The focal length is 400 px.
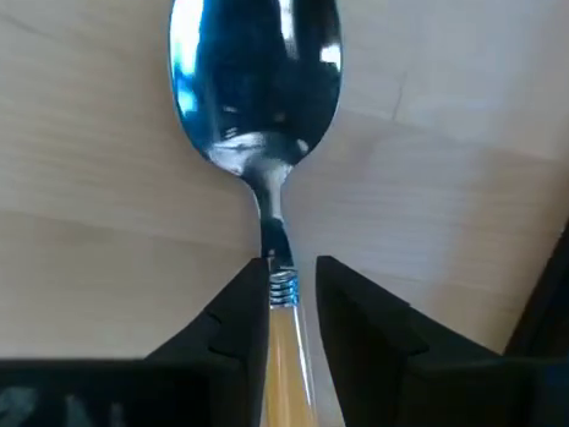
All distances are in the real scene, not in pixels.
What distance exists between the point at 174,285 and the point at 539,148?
0.13 m

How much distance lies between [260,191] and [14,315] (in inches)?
3.39

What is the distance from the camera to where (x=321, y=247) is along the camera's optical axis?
130 millimetres

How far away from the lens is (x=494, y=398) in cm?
4.2

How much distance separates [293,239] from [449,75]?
0.07 m

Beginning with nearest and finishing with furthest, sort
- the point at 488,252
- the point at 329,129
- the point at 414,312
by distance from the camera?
the point at 414,312 < the point at 329,129 < the point at 488,252

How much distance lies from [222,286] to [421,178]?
73mm

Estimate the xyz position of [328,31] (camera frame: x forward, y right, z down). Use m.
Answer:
(0.100, 0.011, -0.046)

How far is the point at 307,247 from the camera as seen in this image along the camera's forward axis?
0.424ft

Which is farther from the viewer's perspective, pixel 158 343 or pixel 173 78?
pixel 158 343

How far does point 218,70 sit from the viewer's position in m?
0.10

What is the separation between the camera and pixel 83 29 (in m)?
0.10

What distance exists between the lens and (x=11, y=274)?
0.363 ft

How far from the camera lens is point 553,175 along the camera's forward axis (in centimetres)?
14.1

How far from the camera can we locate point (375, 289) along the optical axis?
0.292 ft

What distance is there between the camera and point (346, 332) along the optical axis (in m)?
0.08

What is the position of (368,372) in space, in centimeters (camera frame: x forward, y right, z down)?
(7.1, 1.5, 2.8)

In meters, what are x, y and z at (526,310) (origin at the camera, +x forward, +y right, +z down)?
(0.157, 0.092, 0.037)

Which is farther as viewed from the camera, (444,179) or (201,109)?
(444,179)

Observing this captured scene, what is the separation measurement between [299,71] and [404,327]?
6.6 cm

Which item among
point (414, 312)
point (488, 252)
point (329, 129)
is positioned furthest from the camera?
point (488, 252)

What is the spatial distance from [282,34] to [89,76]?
2.00 inches

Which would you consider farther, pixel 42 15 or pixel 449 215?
pixel 449 215
